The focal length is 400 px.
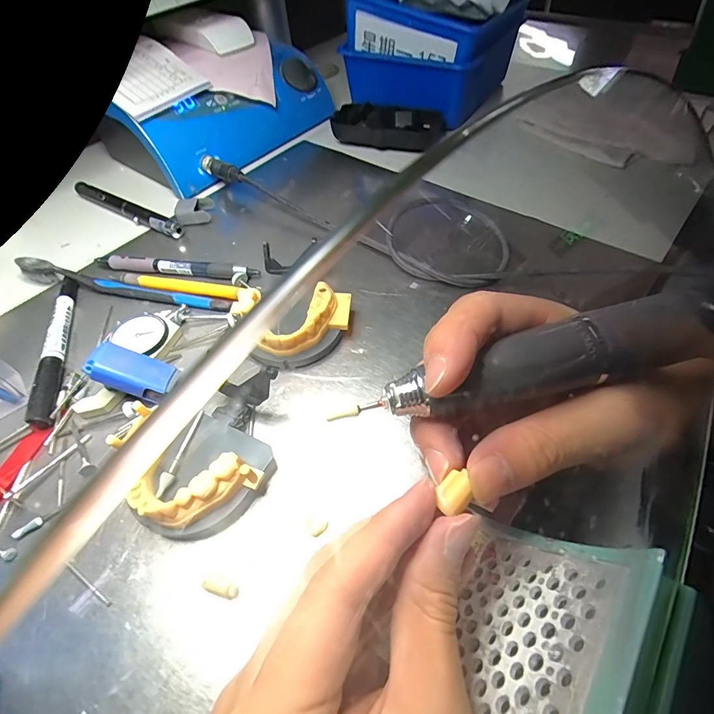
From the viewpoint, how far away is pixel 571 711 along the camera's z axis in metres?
0.11

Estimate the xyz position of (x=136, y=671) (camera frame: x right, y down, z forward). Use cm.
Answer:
(-9.1, 13.0, 16.5)

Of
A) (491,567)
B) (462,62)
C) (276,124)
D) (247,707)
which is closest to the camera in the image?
(247,707)

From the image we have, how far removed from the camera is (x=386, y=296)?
28.5cm

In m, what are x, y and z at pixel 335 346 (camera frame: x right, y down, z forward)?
(-0.014, -0.007, 0.260)

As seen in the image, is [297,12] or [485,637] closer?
[485,637]

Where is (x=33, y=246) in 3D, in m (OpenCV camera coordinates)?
(-0.291, -0.100, 0.358)

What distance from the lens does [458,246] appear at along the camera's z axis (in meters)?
0.33

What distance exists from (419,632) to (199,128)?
427 millimetres

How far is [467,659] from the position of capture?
0.14 metres

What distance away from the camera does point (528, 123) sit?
37.7cm

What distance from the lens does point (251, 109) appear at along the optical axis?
15.73 inches

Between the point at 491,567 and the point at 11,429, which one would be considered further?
the point at 11,429

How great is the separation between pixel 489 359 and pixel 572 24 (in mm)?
1103

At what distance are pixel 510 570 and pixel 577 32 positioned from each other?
3.737ft

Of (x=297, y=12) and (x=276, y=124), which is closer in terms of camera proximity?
(x=276, y=124)

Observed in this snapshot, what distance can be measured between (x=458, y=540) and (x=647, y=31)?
1.11 m

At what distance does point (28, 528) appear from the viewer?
7.95 inches

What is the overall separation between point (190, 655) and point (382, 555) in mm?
114

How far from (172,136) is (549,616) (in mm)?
433

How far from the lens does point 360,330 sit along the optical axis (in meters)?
0.27

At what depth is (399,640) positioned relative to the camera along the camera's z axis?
0.12 metres

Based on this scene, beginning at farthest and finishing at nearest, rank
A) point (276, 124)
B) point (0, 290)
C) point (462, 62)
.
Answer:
point (276, 124) → point (462, 62) → point (0, 290)
